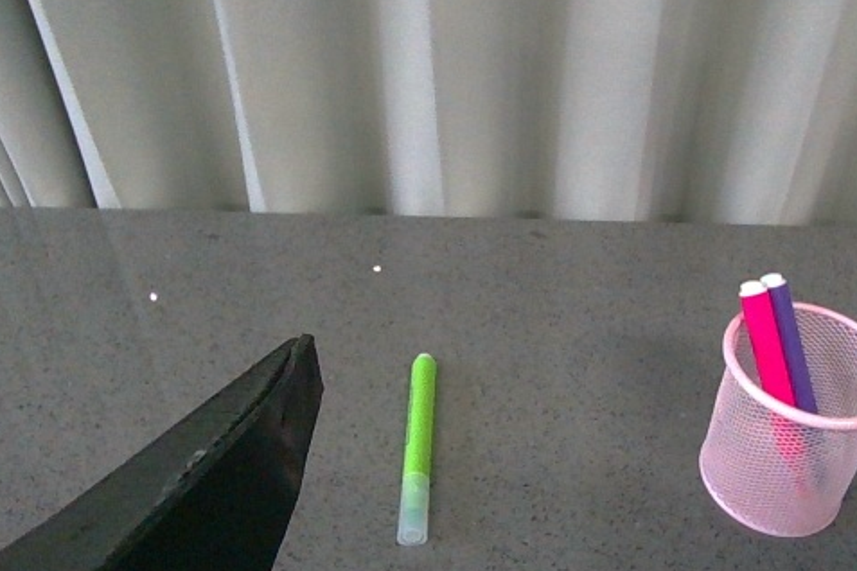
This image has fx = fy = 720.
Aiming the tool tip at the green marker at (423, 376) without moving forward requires 8.3 cm to the left and 25.4 cm down.
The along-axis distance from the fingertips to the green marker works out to 27.6 cm.
